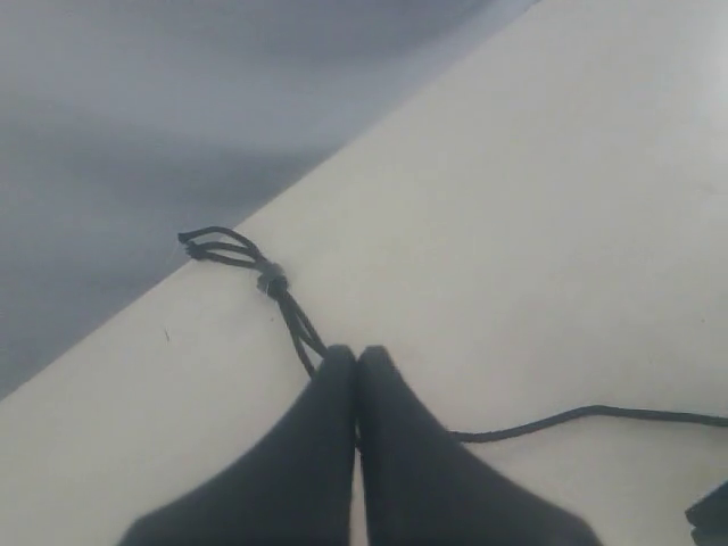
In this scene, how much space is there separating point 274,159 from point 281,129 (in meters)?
0.055

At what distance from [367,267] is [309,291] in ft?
0.216

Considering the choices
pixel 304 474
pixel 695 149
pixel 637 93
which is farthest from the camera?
pixel 637 93

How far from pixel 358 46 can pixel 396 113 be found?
204 mm

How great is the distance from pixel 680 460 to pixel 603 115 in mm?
407

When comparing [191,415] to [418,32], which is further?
[418,32]

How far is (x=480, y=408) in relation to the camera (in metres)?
0.451

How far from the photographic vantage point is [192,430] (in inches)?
20.10

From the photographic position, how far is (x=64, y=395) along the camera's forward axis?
1.904 feet

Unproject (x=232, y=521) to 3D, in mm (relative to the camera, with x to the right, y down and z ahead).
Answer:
(-13, 27, 55)

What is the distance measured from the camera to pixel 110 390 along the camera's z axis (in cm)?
56.8

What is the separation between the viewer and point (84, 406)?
56.3 cm

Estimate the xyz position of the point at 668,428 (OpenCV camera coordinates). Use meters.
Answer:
(0.221, 0.130, 0.407)

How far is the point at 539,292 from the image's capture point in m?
0.511

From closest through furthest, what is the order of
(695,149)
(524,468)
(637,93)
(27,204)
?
(524,468), (695,149), (637,93), (27,204)

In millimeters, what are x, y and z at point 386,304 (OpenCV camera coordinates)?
(24, 55, 549)

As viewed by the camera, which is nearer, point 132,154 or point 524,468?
point 524,468

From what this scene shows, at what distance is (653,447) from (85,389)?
520mm

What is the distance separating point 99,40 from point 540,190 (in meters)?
0.625

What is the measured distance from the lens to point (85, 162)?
0.830 meters

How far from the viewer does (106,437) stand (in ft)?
1.740

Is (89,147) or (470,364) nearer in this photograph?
(470,364)

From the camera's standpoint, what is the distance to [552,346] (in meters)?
0.472
